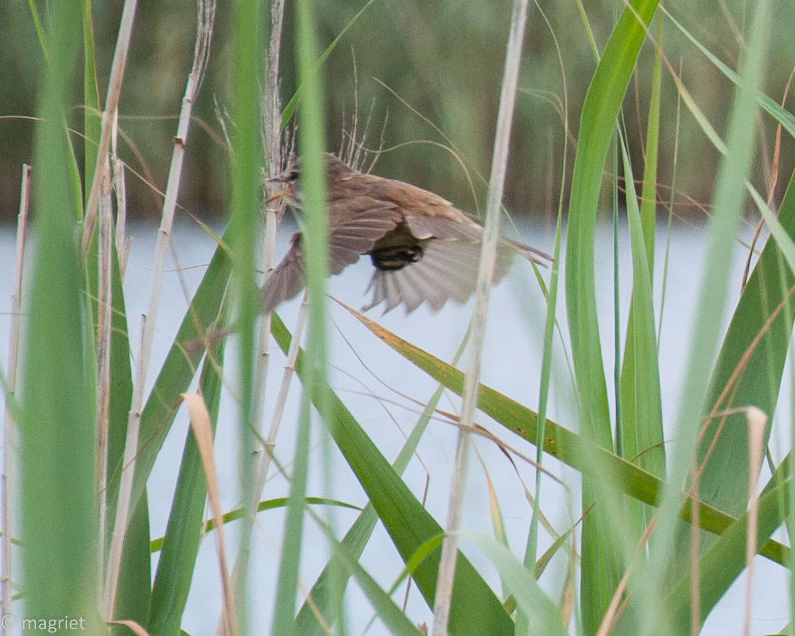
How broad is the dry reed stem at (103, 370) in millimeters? about 6mm
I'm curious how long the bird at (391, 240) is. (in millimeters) about 168mm
